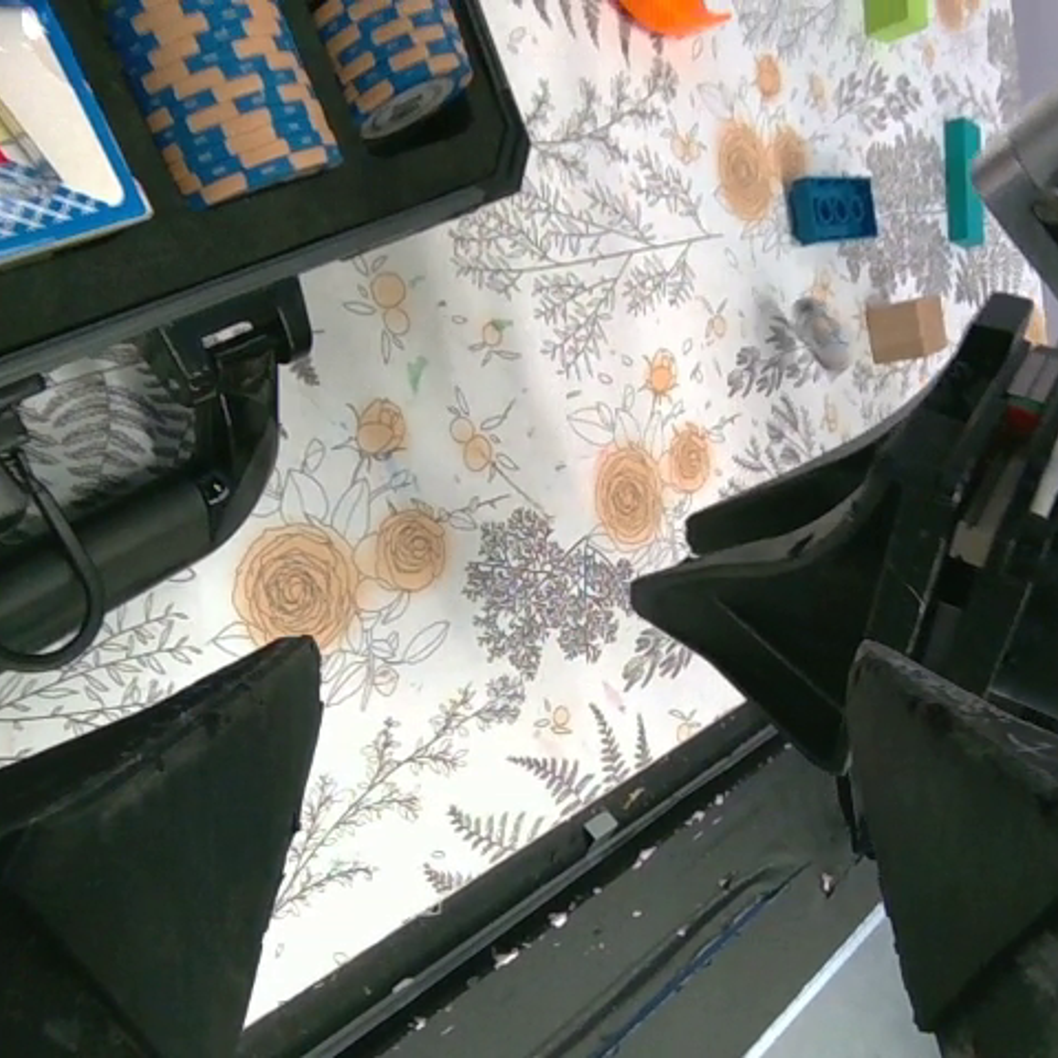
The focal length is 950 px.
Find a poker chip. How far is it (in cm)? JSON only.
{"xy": [210, 56], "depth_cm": 19.0}
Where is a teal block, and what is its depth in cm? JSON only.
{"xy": [970, 241], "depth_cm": 59.5}
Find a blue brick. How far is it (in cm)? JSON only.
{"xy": [827, 199], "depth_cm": 46.9}
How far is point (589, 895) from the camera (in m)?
0.361
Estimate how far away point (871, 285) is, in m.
0.521
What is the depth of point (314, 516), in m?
0.280
